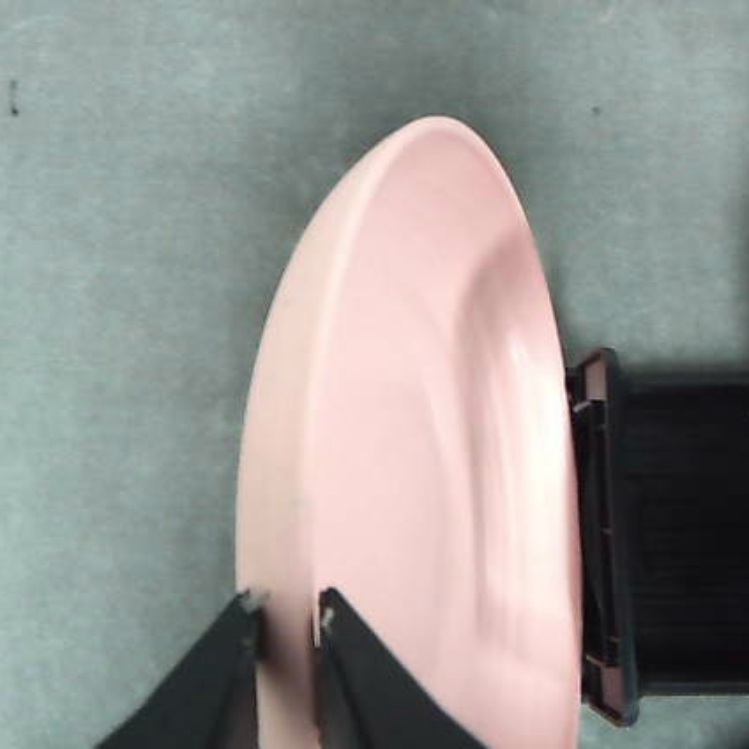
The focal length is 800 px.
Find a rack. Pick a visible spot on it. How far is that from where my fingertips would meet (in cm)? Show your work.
Where the fingertips would meet: at (295, 617), depth: about 12.3 cm
Rack: at (709, 532), depth: about 29.5 cm
Forward = object depth - fingertip depth = 29.5 - 12.3 = 17.2 cm
Right of the fingertips: about 15.3 cm
Down from the fingertips: about 1.0 cm
Distance = sqrt(forward^2 + right^2 + down^2) = sqrt(17.2^2 + 15.3^2 + 1.0^2) = 23.0 cm
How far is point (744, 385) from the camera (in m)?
0.289
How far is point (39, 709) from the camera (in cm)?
30.0
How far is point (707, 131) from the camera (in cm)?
32.2
